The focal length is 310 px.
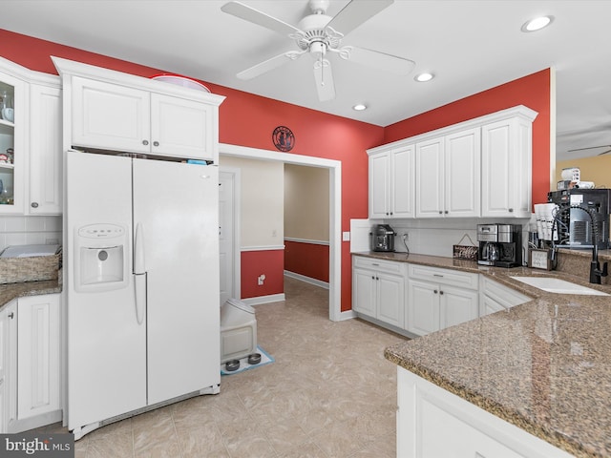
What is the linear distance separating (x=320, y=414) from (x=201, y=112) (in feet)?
7.58

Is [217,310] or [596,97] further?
[596,97]

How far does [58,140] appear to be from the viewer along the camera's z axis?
2.13 metres

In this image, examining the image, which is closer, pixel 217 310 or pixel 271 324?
pixel 217 310

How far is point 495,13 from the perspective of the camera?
201 cm

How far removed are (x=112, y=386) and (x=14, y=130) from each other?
1770 millimetres

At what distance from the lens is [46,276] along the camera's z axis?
6.99ft

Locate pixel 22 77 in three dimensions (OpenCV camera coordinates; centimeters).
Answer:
(-183, -98, 200)

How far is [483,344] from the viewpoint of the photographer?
1.02m

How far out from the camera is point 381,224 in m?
4.19

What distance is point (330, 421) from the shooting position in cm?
203

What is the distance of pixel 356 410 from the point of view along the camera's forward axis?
7.00 feet

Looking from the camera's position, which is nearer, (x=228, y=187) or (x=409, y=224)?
(x=409, y=224)

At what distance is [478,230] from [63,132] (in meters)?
3.39

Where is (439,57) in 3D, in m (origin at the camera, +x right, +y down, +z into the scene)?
(1.11, -1.41, 2.56)

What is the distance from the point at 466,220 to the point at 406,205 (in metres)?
0.67

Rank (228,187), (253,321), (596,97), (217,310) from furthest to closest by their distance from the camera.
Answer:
1. (228,187)
2. (596,97)
3. (253,321)
4. (217,310)

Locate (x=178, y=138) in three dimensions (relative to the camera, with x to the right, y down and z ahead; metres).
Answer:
(-0.92, -0.65, 2.23)

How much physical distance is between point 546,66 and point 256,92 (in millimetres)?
2651

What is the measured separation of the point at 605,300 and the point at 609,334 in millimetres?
618

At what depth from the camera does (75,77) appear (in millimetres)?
1903

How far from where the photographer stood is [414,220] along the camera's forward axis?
3975mm

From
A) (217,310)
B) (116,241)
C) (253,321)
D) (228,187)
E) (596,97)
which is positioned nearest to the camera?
(116,241)
